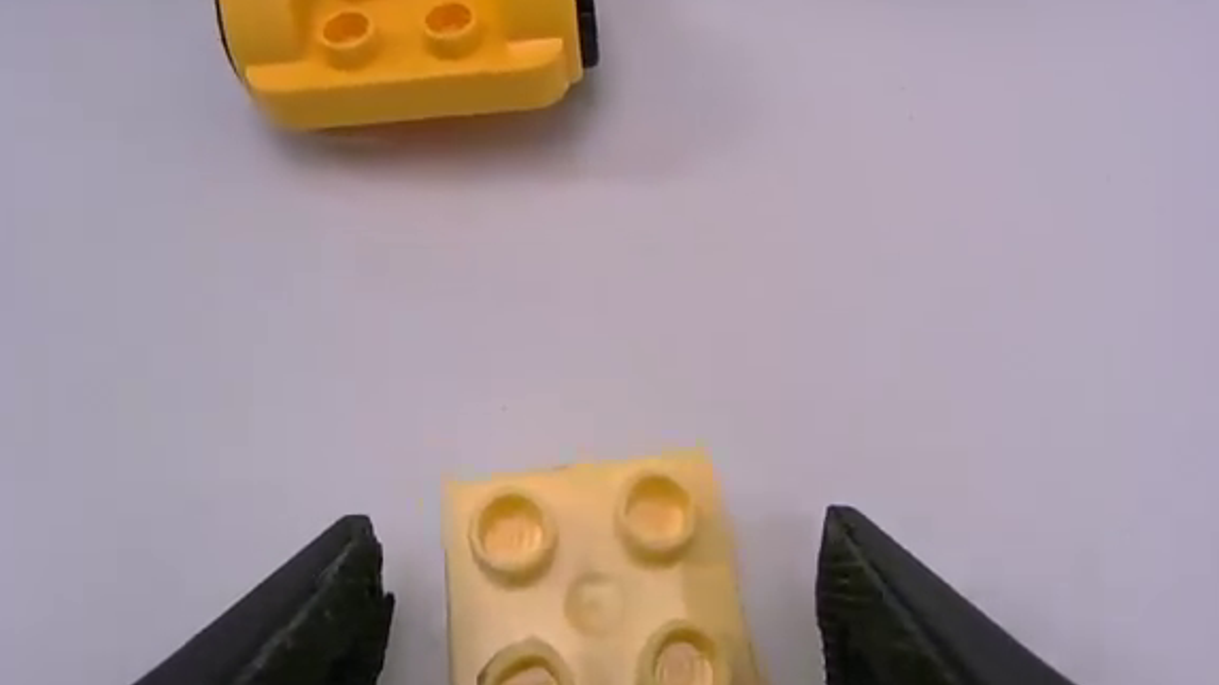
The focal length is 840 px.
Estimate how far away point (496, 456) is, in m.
0.120
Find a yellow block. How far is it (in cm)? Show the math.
Position in the image: (596, 620)
Opposite edges: (450, 621), (738, 602)
Apparent size = √((738 - 450)² + (621 - 602)²) = 289 px
Physical size ≈ 3.1 cm
Depth = focal length · physical size / apparent size = 840 · 3.1 / 289 = 9.0 cm
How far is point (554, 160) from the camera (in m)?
0.151
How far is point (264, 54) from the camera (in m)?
0.132
